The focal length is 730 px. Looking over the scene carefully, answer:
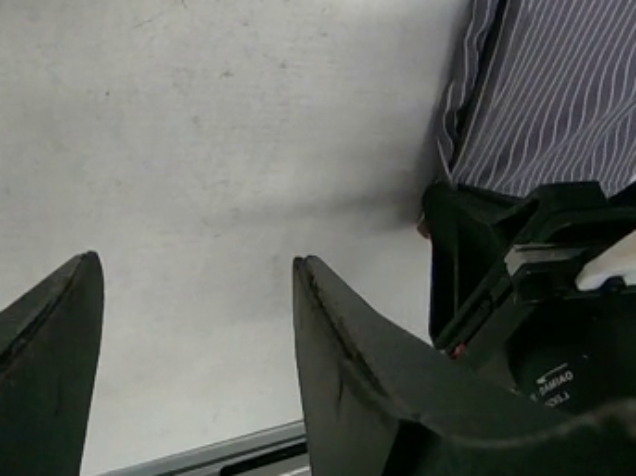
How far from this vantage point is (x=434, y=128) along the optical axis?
341mm

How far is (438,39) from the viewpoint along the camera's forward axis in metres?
0.314

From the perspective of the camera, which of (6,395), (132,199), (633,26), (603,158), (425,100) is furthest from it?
(603,158)

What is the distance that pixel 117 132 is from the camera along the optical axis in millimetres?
246

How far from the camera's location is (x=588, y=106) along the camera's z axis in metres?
0.404

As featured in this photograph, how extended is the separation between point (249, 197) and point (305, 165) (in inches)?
1.10

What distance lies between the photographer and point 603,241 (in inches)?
9.54

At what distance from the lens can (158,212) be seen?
273 mm

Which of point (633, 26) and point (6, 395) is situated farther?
point (633, 26)

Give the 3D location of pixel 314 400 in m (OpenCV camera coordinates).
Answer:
(-0.001, 0.026, 0.119)

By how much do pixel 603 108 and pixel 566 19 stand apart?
3.00 inches

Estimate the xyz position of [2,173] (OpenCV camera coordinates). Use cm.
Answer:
(-10.3, -2.1, 22.8)

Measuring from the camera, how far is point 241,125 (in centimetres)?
27.6

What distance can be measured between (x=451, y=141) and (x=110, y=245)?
167 mm

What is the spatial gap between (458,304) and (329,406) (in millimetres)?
210

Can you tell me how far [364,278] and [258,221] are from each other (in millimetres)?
81

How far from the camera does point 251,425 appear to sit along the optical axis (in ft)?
1.227

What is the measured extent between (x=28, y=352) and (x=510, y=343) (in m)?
0.201

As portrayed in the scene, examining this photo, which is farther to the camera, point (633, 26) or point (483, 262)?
point (633, 26)

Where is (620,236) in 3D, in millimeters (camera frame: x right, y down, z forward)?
(94, -1, 243)

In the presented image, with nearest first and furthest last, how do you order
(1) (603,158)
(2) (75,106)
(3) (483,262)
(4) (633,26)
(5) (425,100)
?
1. (2) (75,106)
2. (3) (483,262)
3. (5) (425,100)
4. (4) (633,26)
5. (1) (603,158)

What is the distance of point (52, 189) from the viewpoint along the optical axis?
0.242m
